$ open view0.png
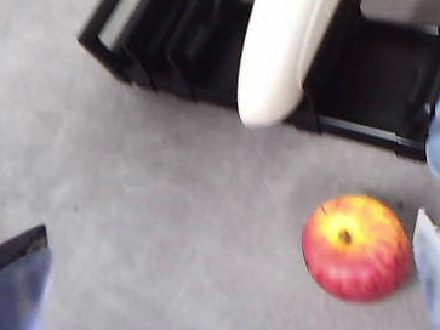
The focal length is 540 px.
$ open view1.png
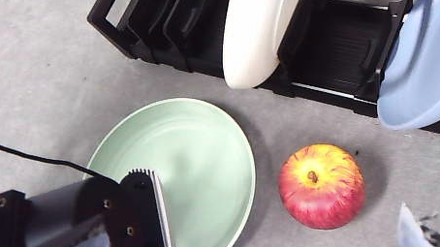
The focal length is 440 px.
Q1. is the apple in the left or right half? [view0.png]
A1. right

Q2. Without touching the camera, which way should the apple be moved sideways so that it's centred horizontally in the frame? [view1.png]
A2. left

